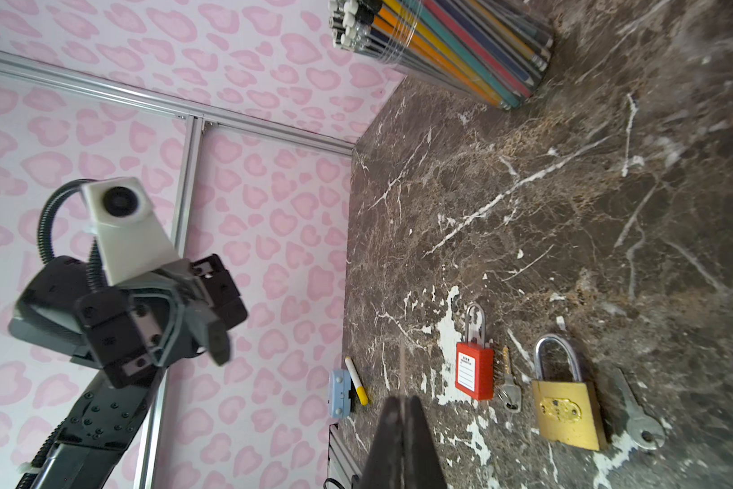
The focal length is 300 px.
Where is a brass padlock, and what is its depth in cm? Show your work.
Location: (566, 402)
Edge pixels: (534, 400), (594, 388)
Size in the image = √((594 − 534)² + (400 − 388)²) = 61 px
Real size ≈ 4.5 cm
Distance = focal length × real size / size in the image = 300 × 4.5 / 61 = 22.1 cm
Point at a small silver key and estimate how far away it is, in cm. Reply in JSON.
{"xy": [644, 426], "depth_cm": 18.7}
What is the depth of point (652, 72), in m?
0.202
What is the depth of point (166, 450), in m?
0.663
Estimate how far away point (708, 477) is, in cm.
16.1
